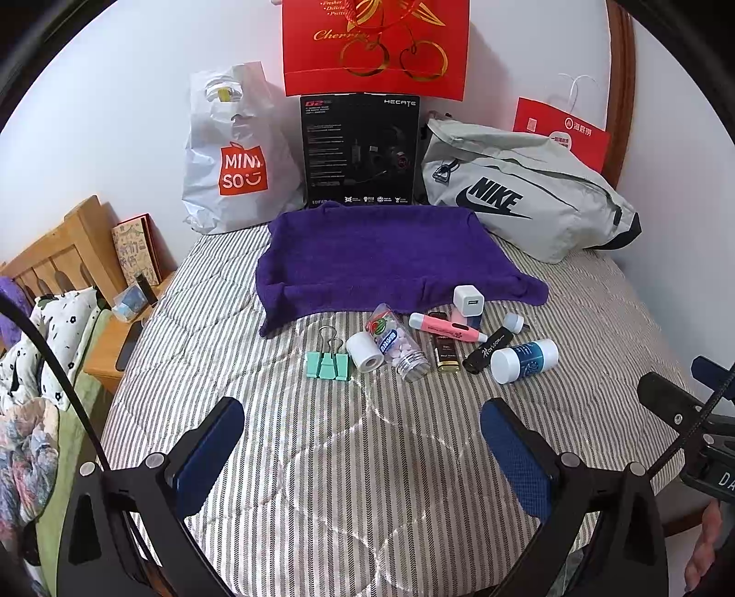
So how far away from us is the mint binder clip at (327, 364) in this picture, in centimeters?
27.7 cm
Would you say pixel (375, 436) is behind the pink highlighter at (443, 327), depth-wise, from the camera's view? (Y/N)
N
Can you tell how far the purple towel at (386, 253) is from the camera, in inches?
16.4 in
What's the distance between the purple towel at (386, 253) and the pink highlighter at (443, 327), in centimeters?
17.2 cm
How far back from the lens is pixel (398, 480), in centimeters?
20.8 cm
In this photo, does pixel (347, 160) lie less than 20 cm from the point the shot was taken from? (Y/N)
N
